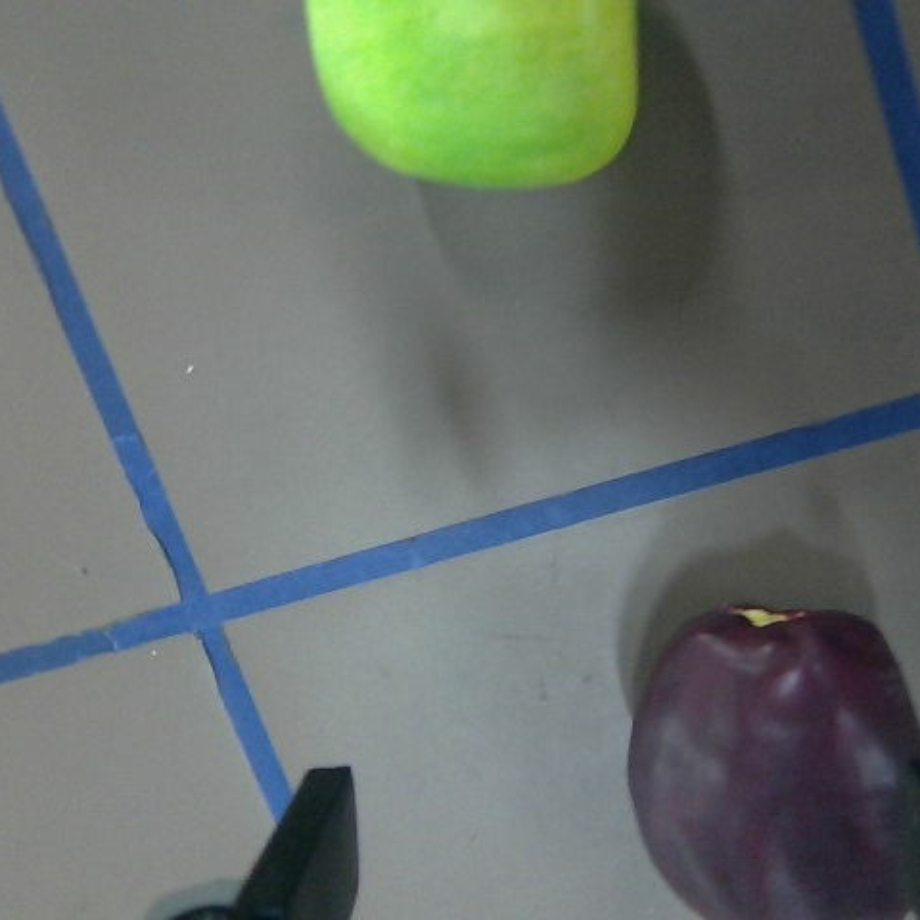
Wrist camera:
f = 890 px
1. If you stood in front of the camera looking at it, would the dark maroon apple @ (779, 738) be on your left?
yes
2. If a laser pointer held at the dark maroon apple @ (779, 738) put its dot on the green apple @ (489, 94), in which direction across the image was it shining, left or right?
left
3. Which is safer from a crop that removes the top part of the photo, the dark maroon apple @ (779, 738) or the green apple @ (489, 94)?
the dark maroon apple
